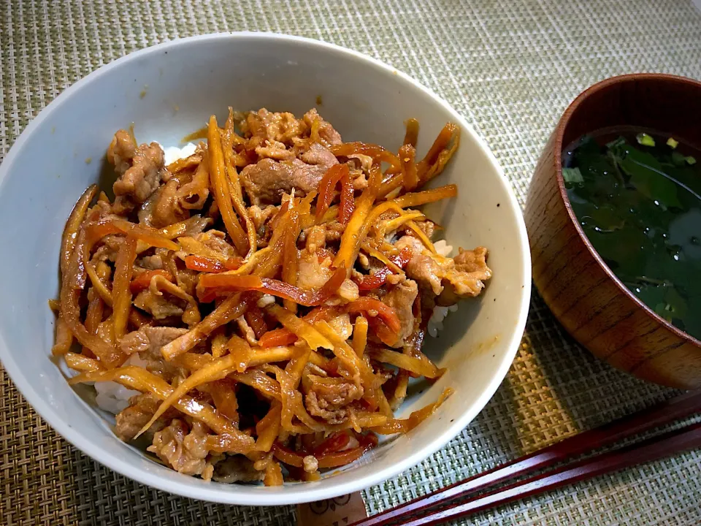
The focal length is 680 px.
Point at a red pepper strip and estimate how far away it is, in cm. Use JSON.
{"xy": [275, 287], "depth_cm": 19.8}
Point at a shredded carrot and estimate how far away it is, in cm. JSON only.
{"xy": [181, 403], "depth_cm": 19.0}
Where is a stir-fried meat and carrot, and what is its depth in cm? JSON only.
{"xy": [260, 295], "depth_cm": 20.2}
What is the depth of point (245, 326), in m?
0.20
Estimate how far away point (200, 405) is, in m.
0.19
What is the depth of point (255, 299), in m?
0.20
